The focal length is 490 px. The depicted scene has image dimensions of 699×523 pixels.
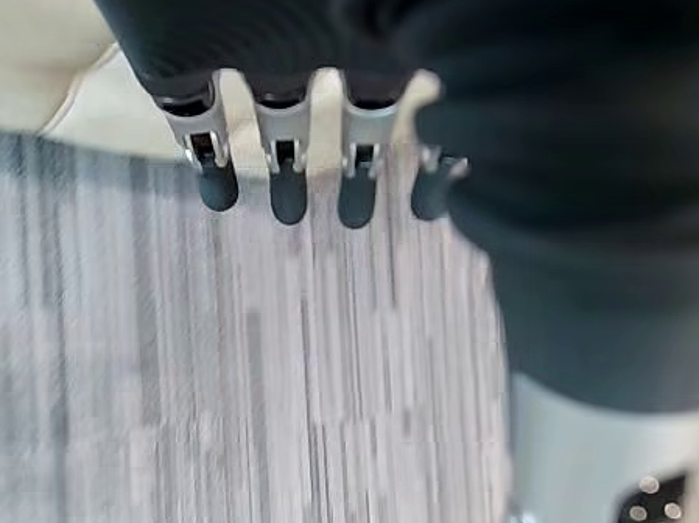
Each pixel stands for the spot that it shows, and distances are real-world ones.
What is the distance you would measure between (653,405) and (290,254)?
0.833m

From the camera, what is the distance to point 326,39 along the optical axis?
0.081m

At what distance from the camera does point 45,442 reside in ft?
1.890

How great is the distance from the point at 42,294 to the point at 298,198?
551 millimetres

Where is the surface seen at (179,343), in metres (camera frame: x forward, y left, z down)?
(0.715, 0.249, 0.121)

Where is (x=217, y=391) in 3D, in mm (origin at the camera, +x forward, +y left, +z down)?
(744, 204, 201)

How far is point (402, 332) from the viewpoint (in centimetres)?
108.1

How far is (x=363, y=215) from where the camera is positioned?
179 mm

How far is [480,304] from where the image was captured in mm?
1339

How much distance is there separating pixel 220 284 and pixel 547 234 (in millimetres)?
754

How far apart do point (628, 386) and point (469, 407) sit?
1250 millimetres

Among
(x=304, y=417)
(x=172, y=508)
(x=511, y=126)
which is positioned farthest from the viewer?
(x=304, y=417)

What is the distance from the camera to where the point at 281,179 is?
17.5 cm

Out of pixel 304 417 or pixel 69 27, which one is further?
pixel 304 417

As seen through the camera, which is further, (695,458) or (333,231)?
(333,231)

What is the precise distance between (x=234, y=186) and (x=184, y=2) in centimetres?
10.9

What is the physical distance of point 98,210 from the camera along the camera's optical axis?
2.186ft

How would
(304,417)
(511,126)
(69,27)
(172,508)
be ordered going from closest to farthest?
(511,126)
(69,27)
(172,508)
(304,417)

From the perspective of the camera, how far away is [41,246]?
611 mm

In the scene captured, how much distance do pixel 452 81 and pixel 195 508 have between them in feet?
2.527

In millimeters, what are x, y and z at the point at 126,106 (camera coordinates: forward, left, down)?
(455, 200, -138)

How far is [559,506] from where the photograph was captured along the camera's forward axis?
0.260 ft

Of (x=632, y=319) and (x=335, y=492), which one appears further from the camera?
(x=335, y=492)
